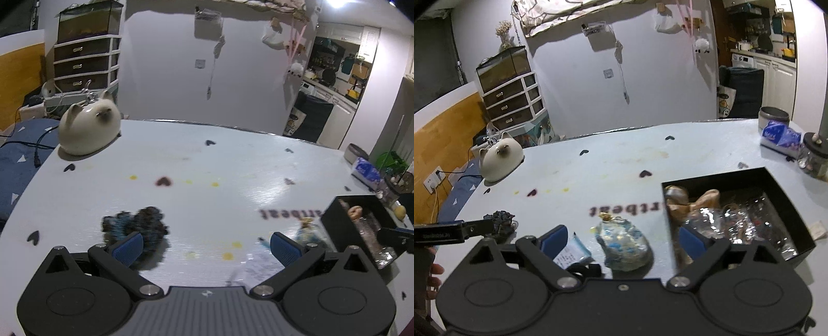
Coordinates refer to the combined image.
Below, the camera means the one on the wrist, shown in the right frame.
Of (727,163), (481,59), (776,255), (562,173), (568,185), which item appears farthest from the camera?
(481,59)

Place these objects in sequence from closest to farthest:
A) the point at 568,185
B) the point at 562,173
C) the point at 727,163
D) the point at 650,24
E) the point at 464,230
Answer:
1. the point at 464,230
2. the point at 727,163
3. the point at 568,185
4. the point at 562,173
5. the point at 650,24

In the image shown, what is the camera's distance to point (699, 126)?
1.915 ft

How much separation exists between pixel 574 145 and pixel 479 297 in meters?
0.630

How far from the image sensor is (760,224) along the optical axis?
26.0cm

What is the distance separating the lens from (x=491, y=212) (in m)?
0.438

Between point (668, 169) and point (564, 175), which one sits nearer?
point (668, 169)

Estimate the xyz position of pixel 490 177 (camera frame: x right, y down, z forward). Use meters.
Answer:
(-0.464, -0.007, 0.543)

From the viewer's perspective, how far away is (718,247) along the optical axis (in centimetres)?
7.6

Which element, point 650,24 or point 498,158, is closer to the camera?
point 498,158

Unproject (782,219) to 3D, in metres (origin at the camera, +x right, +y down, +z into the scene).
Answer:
(0.260, 0.066, 0.234)

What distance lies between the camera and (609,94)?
115.7cm

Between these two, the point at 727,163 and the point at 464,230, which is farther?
the point at 727,163

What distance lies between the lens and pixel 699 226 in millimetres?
260

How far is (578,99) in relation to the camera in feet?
3.902

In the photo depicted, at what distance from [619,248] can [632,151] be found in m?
0.334

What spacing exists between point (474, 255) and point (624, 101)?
1.244m

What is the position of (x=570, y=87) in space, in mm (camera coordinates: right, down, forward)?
(-359, -609, 1136)

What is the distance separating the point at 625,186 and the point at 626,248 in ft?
0.621

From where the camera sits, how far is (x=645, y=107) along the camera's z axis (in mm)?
1193

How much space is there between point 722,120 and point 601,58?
83.2 centimetres

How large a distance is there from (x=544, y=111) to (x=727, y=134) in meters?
1.156

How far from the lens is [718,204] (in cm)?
27.8
